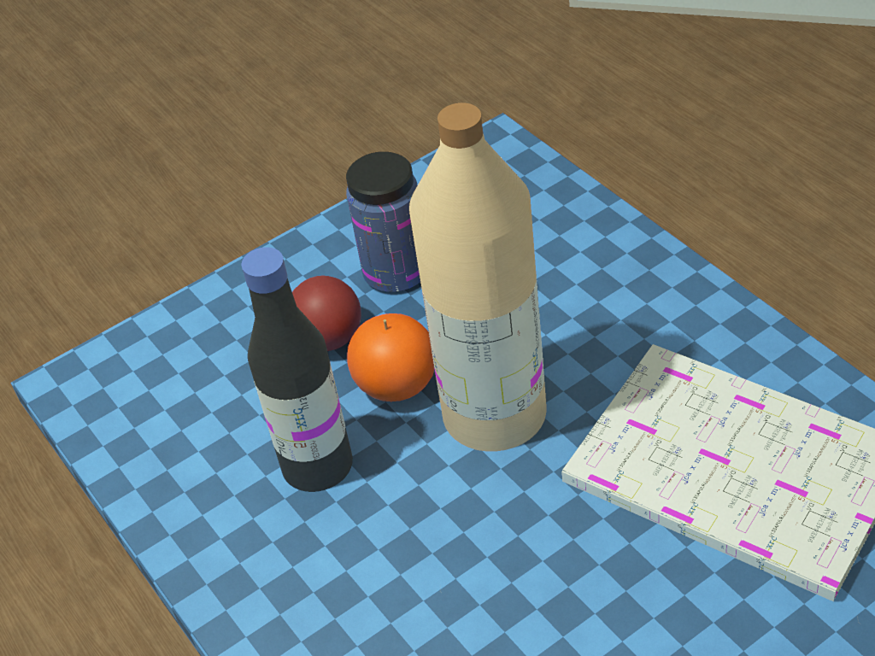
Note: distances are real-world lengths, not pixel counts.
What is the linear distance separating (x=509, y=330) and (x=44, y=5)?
216.4 centimetres

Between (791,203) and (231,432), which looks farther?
(791,203)

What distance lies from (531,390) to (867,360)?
104.5cm

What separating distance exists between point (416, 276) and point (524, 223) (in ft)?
0.97

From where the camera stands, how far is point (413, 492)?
112.3 centimetres

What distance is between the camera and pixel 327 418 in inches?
42.66

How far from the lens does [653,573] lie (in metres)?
1.05

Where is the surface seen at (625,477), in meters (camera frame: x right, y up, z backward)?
(0.147, -0.117, -1.094)

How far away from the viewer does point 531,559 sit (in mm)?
1066

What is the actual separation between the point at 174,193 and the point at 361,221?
4.197 feet

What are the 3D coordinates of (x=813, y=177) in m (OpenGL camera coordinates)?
(0.617, 0.248, -2.287)

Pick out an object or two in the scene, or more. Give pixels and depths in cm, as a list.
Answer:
- book (735, 469): 108.8 cm
- bottle (294, 380): 103.7 cm

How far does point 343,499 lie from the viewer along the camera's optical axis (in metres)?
1.13

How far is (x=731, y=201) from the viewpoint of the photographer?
7.439ft

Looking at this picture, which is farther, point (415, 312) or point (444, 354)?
point (415, 312)

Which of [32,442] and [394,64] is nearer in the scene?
[32,442]

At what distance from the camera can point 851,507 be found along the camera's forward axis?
41.41 inches

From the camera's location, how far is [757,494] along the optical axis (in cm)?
106.9
